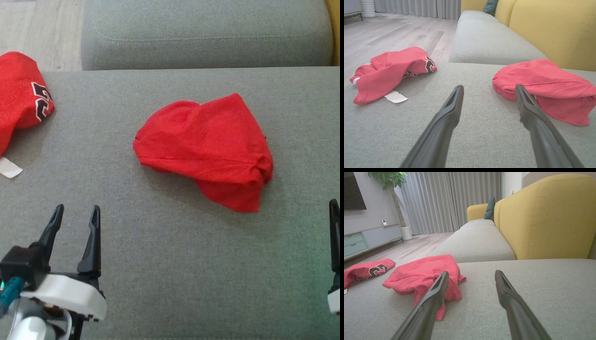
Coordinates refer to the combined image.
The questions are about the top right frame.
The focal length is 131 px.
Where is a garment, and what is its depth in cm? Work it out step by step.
Pixel: (545, 87)
Edge pixels: (501, 68), (595, 105)
Apparent size = √((595 − 501)² + (105 − 68)²) = 101 px
Real size ≈ 20.0 cm
Distance from the camera = focal length × real size ÷ apparent size = 131 × 20.0 ÷ 101 = 25.9 cm
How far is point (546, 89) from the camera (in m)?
0.252
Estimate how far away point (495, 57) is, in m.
0.657
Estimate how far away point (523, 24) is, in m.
1.229
